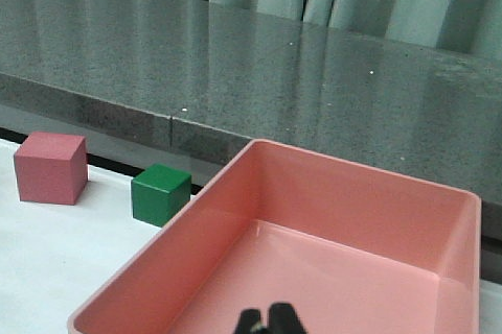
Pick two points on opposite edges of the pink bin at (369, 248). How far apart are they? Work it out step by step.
Real size ~ 25.5 cm
Edge pixels: (105, 285), (477, 311)
Size in pixels = sqrt((477 - 105)**2 + (311 - 285)**2) = 373 px
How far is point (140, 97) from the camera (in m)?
0.633
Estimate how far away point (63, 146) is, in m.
0.581
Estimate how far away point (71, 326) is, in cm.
30.5
